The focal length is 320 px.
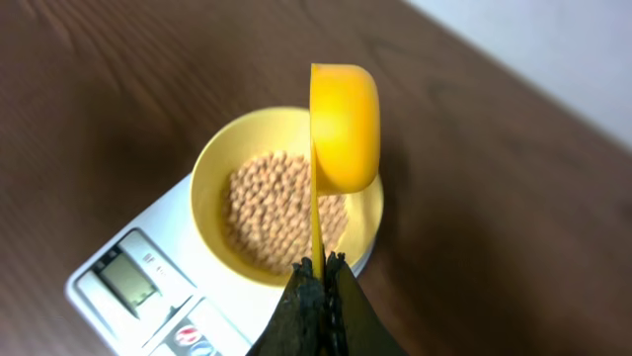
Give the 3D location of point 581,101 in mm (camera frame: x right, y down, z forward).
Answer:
(317, -88, 374)

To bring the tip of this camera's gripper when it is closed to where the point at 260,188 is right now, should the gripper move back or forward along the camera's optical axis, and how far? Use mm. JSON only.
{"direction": "forward", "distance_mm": 139}

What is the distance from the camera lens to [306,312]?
0.239 ft

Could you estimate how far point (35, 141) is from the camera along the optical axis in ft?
0.897

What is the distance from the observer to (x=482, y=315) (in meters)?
0.267

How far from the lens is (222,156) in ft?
0.709

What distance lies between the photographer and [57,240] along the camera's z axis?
24.4 centimetres

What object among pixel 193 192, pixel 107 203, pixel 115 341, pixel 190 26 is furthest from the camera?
pixel 190 26

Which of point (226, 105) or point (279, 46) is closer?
point (226, 105)

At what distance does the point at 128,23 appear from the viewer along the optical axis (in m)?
0.342

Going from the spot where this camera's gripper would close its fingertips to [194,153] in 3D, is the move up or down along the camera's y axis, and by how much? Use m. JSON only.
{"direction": "up", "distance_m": 0.055}

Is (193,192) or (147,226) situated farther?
(147,226)

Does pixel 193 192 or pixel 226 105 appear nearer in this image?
pixel 193 192

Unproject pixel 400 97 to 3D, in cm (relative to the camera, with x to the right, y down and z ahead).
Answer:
(9.7, -8.7, 35.4)

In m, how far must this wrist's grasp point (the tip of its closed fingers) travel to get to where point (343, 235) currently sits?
0.126

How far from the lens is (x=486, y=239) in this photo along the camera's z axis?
0.297m

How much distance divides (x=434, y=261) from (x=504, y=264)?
6.8cm

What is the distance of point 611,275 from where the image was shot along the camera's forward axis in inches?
11.87

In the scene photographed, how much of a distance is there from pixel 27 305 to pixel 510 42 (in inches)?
20.73

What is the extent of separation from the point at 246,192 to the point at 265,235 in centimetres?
3.4

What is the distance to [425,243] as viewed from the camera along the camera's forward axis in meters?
0.286

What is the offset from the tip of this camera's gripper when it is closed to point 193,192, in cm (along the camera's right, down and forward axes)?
(-7.1, -2.5, 9.5)

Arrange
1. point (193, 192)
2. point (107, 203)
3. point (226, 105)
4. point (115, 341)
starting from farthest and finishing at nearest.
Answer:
point (226, 105) > point (107, 203) > point (115, 341) > point (193, 192)

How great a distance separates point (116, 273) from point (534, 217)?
37.2 cm

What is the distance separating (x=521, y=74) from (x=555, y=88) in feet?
0.132

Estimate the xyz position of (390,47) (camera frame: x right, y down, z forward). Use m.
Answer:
(0.093, -0.154, 0.384)

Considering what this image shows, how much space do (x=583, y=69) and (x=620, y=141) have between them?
10.3 cm
